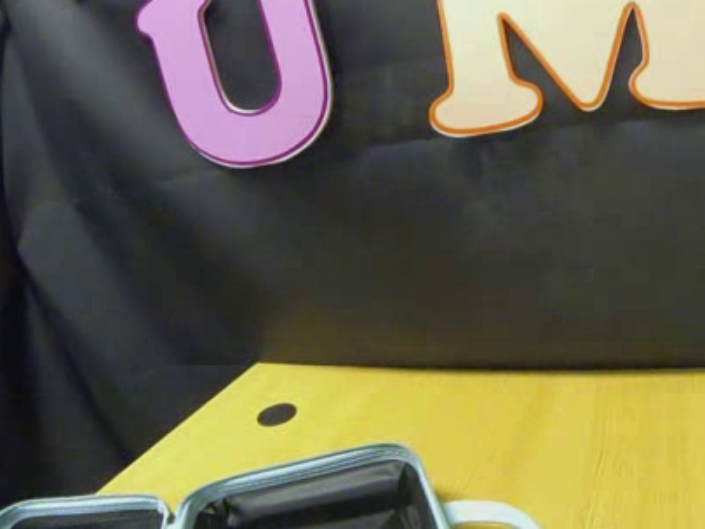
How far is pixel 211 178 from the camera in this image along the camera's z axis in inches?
28.59

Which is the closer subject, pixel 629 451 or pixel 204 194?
pixel 629 451

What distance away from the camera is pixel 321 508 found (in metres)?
0.454

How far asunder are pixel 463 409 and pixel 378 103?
0.423 m

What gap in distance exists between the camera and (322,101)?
62.1cm

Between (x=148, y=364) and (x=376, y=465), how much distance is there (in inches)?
22.43

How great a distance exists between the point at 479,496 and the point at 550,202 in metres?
0.361

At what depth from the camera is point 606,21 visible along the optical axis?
49.1 cm

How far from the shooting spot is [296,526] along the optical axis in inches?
17.86

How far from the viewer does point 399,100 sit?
606mm

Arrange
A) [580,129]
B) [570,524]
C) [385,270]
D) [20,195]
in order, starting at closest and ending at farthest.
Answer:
1. [570,524]
2. [580,129]
3. [385,270]
4. [20,195]

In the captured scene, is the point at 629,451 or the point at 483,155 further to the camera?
the point at 483,155

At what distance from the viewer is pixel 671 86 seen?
18.93 inches

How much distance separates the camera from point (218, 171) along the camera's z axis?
71.8cm

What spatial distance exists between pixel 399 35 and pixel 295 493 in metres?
0.549

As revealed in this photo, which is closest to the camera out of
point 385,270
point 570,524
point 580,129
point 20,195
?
point 570,524

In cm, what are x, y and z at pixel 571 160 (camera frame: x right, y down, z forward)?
(22.9, -13.0, 55.3)

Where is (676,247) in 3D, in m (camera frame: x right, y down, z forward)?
(0.350, -0.027, 0.535)

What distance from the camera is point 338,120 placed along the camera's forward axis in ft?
2.097

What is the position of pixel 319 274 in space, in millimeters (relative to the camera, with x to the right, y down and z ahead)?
(-44, 14, 726)

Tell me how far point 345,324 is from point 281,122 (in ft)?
1.012

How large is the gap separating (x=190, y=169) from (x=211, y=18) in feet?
0.762

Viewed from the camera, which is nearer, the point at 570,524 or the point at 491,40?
the point at 570,524
